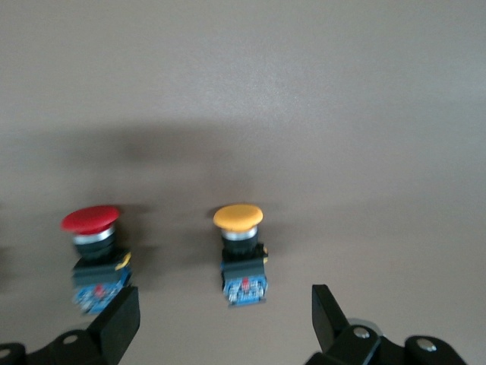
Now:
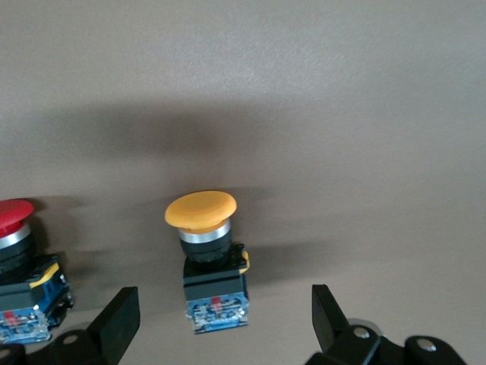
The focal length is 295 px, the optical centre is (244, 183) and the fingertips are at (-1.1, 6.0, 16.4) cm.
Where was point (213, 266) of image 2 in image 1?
[245, 256]
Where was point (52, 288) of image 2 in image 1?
[124, 272]
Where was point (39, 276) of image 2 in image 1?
[120, 262]
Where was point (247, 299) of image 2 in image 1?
[266, 281]
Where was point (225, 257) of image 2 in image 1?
[253, 251]
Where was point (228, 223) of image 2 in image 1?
[256, 227]
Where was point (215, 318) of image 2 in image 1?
[243, 296]
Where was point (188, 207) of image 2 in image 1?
[229, 215]
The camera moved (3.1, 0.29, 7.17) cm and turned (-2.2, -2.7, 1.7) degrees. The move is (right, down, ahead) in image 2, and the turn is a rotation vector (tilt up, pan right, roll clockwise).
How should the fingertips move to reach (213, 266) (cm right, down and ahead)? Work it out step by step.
Match in image 1: (245, 256)
Lens distortion: small
Without the rotation = (245, 256) rotated by (2.2, 2.7, -1.7) degrees = (261, 244)
Disparity in x = 261 - 213 = 48 px
Pixels from centre = 261 - 244 = 17 px
Depth = (focal length * move right - pixels from centre * move ahead) / disparity = (295 * 3.1 - 17 * 7.17) / 48 = (914.5 - 121.89) / 48 = 792.61 / 48 = 16.5 cm
Right of the camera = (x - centre x) * depth / focal length = (213 - 244) * 16.5 / 295 = -1.7 cm
Down from the camera = (y - centre y) * depth / focal length = (266 - 183) * 16.5 / 295 = 4.6 cm
Offset = (right, down, depth) - fingertips = (-1.7, 4.6, 16.5) - (-1.1, 6.0, 16.4) = (-0.6, -1.4, 0.1) cm
If I closed now, would that point be between the fingertips? maybe
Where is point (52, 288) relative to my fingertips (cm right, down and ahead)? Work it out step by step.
Match in image 1: (124, 272)
Lens distortion: small
Without the rotation = (124, 272) rotated by (2.2, 2.7, -1.7) degrees = (144, 262)
Disparity in x = 144 - 52 = 92 px
Pixels from centre = 144 - 244 = -100 px
Depth = (focal length * move right - pixels from centre * move ahead) / disparity = (295 * 3.1 - (-100) * 7.17) / 92 = (914.5 - (-717)) / 92 = 1631.5 / 92 = 17.7 cm
Right of the camera ~ -11.7 cm
Down from the camera ~ 6.4 cm
Offset = (right, down, depth) - fingertips = (-11.7, 6.4, 17.7) - (-1.1, 6.0, 16.4) = (-10.6, 0.4, 1.3) cm
If I closed now, would that point be between the fingertips? no
